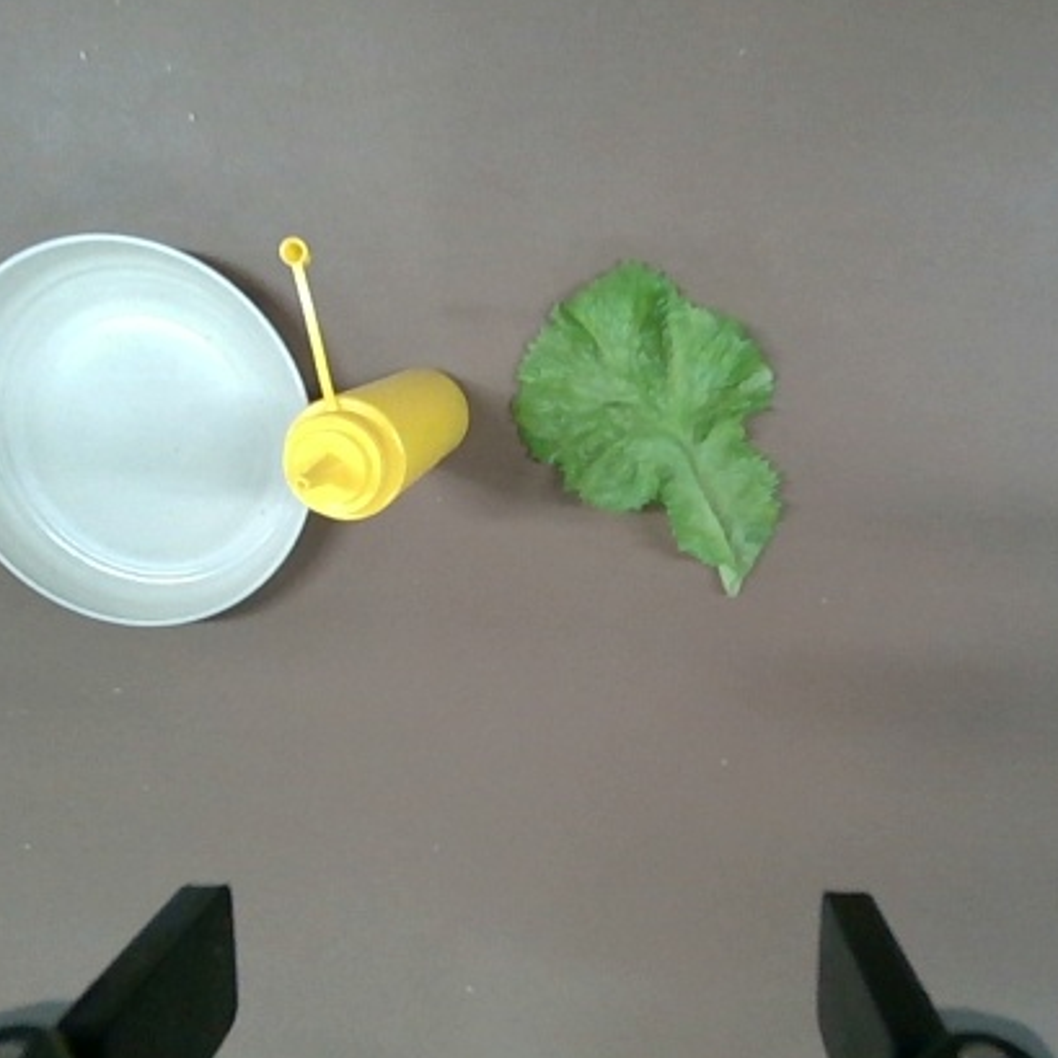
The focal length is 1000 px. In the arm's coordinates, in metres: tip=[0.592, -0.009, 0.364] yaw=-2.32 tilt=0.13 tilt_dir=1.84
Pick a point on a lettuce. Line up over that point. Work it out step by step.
Lettuce: at (642, 384)
Spot straight below the gripper: (618, 516)
Error right in the image: about 0.012 m
Error up in the image: about 0.064 m
Image right, in the arm's axes = (cos(yaw), sin(yaw)) = (cos(-2.32), sin(-2.32)) = (-0.681, -0.732)
Image up, in the arm's axes = (-sin(yaw), cos(yaw)) = (0.732, -0.681)
Move = error right * image right + error up * image up = 0.012 * (-0.681, -0.732) + 0.064 * (0.732, -0.681) = (0.039, -0.052) m
Goal = tip + move = (0.592, -0.009) + (0.039, -0.052) = (0.631, -0.061) m
Distance to move = sqrt(0.039^2 + (-0.052)^2) = 0.065 m
Already lined up (within 0.02 m)? 0.065 >= 0.02, so no
